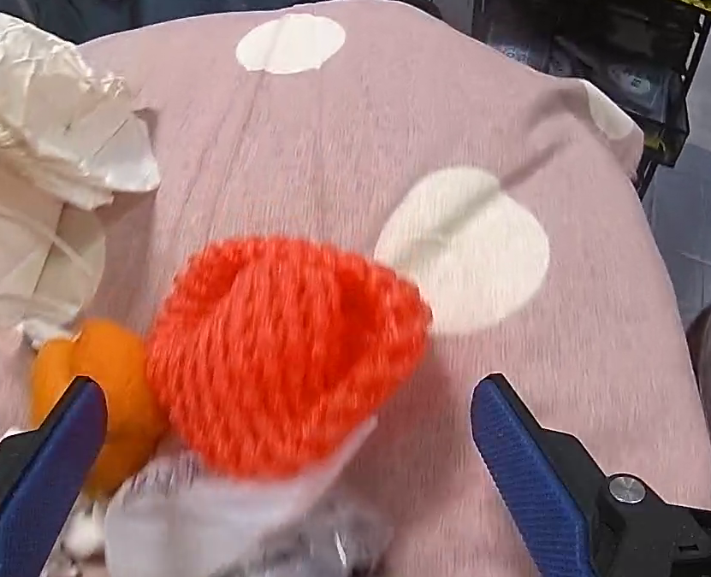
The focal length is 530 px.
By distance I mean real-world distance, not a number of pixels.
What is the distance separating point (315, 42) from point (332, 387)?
0.23m

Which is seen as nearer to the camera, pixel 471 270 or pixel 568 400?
pixel 568 400

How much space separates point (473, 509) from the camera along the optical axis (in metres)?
0.15

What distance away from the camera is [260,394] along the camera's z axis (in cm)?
12.7

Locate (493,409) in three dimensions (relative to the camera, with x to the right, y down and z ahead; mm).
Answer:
(30, 26, 108)

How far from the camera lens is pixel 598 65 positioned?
0.66m

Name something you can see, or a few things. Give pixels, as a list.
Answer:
- red foam net (279, 351)

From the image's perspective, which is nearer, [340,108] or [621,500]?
[621,500]

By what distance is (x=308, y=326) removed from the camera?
0.13 metres

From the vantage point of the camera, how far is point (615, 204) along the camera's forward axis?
219 mm

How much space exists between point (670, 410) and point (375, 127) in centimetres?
17.4

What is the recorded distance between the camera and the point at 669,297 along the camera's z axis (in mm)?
199

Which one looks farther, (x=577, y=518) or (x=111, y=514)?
(x=111, y=514)

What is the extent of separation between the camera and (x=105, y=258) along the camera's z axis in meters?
0.22

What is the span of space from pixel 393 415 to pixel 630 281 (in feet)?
0.36

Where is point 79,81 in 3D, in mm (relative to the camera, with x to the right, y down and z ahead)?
(-125, -94, 203)

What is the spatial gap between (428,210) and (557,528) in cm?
14.4

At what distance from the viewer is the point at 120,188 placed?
210 millimetres
